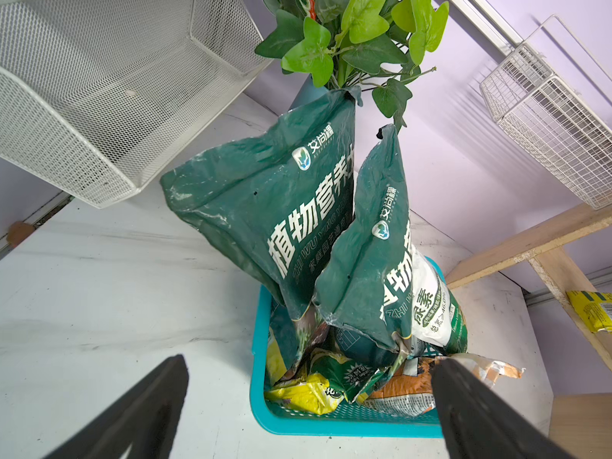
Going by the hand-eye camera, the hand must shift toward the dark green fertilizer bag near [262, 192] up.
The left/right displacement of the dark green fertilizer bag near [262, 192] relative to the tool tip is three centimetres left.
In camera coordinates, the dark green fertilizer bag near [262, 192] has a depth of seventeen centimetres.
